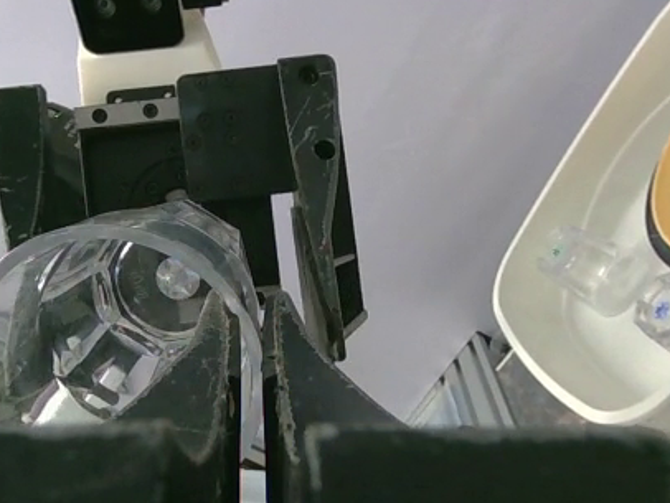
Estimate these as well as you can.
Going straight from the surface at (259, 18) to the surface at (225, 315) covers 57 centimetres.
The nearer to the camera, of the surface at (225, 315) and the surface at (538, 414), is the surface at (225, 315).
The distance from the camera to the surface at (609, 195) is 63 centimetres.
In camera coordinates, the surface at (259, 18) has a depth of 64 centimetres.
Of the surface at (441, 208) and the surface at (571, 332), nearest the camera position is the surface at (571, 332).
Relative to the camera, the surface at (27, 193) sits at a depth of 20 centimetres.
